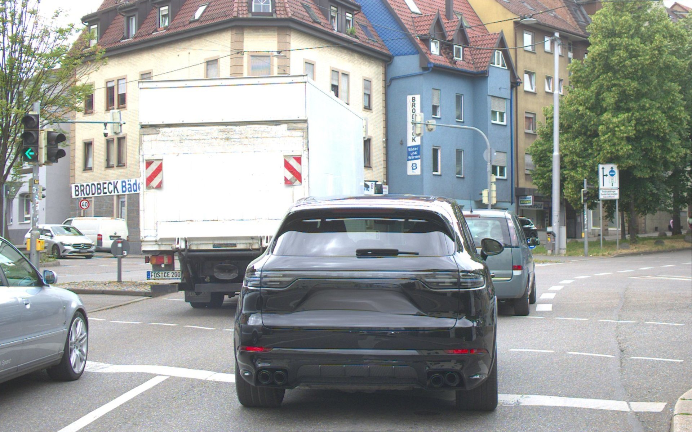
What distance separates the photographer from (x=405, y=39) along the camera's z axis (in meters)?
70.7

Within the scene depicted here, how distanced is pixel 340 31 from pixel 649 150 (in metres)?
17.3

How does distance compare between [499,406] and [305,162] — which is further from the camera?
[305,162]

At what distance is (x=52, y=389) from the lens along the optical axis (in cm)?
1043

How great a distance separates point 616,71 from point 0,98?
28.9 m

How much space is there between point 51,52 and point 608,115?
26.8 meters

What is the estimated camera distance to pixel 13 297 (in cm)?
919

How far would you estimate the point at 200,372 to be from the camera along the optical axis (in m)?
11.7

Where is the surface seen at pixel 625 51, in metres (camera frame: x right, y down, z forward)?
(12.98, -7.34, 56.91)

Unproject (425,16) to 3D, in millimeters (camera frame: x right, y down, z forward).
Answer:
(4734, -11281, 71921)

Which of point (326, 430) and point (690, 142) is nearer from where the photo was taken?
point (326, 430)

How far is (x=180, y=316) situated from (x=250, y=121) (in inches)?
122

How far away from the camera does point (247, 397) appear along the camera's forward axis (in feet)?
29.6

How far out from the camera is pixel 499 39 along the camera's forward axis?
74.4 meters

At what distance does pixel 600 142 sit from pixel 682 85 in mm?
4442

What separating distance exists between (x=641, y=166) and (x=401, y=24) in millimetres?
20205

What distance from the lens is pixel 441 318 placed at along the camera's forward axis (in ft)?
27.7

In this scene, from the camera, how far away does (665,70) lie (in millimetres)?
55724

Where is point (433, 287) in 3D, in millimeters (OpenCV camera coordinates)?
(601, 507, 8278)

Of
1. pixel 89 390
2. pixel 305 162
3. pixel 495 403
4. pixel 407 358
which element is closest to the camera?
pixel 407 358

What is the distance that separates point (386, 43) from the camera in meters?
69.3

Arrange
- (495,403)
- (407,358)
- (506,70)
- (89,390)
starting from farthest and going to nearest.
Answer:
(506,70)
(89,390)
(495,403)
(407,358)

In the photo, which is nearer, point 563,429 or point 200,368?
point 563,429
